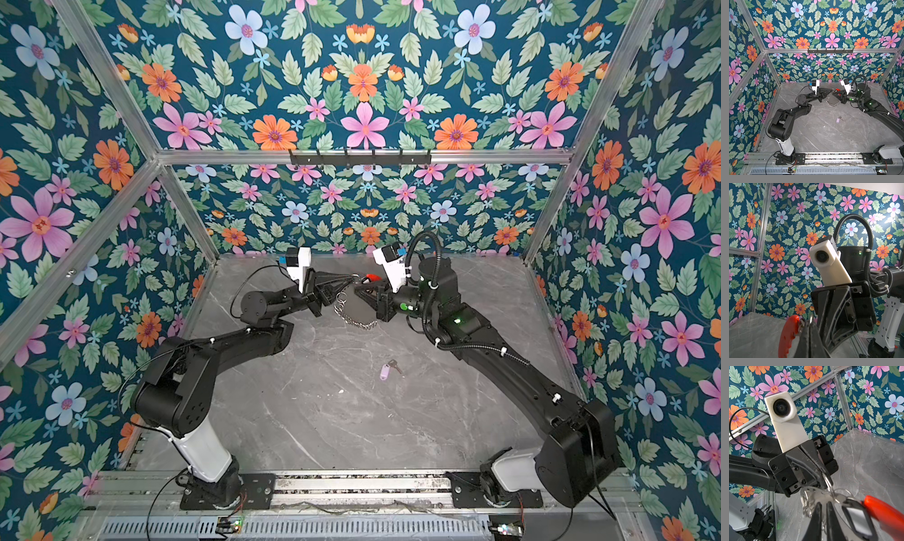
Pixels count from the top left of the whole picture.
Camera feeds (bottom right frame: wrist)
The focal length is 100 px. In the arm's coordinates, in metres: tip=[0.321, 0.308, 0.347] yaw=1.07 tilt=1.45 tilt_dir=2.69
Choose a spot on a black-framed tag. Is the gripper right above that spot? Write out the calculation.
Black-framed tag: pixel (856, 517)
Where the gripper would land: (822, 506)
Error right in the image ≈ 0.028 m
Error up in the image ≈ -0.007 m
Image right, in the arm's axes = (cos(yaw), sin(yaw)) = (cos(1.07), sin(1.07)) = (0.480, 0.877)
Image up, in the arm's axes = (-sin(yaw), cos(yaw)) = (-0.877, 0.480)
Move = error right × image right + error up × image up = 0.028 × (0.480, 0.877) + (-0.007) × (-0.877, 0.480) = (0.020, 0.021) m
Target = tip + move = (0.321, 0.308) + (0.020, 0.021) = (0.341, 0.329) m
Distance to move = √(0.020² + 0.021²) = 0.029 m
Lined up (within 0.02 m)? 0.029 ≥ 0.02, so no
